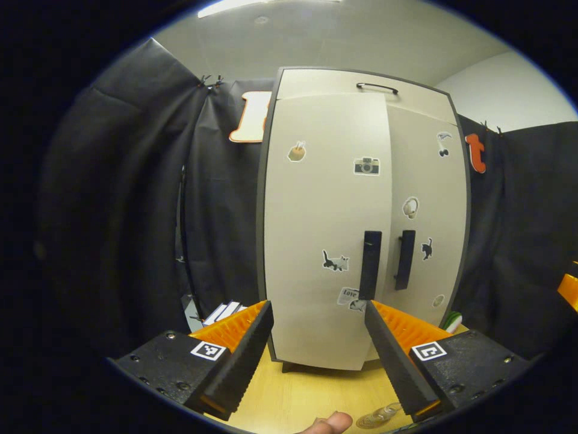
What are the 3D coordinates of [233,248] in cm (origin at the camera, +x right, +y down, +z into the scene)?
(-22.4, 14.0, 73.5)

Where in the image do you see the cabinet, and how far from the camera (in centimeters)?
(358, 211), 32.1 centimeters

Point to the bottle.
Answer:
(378,416)

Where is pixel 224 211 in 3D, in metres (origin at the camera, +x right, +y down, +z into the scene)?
(-0.252, -0.023, 0.725)

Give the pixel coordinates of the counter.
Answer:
[309, 392]

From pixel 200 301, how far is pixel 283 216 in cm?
69.9

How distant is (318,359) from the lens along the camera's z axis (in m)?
0.35

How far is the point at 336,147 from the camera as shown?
13.03 inches

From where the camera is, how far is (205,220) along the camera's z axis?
2.405 ft

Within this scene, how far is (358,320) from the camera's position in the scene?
31.7 cm

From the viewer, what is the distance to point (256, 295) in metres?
0.75

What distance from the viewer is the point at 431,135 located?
13.30 inches

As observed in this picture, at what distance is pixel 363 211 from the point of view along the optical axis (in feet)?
1.04

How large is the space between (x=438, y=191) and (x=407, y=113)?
0.782 feet

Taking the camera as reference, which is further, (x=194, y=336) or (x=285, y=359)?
(x=285, y=359)

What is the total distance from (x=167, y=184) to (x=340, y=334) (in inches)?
30.74

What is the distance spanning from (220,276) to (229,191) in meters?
0.39

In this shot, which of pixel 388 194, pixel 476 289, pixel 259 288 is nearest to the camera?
pixel 388 194

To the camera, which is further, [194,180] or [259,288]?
[194,180]

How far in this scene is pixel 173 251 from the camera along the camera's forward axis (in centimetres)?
66.3
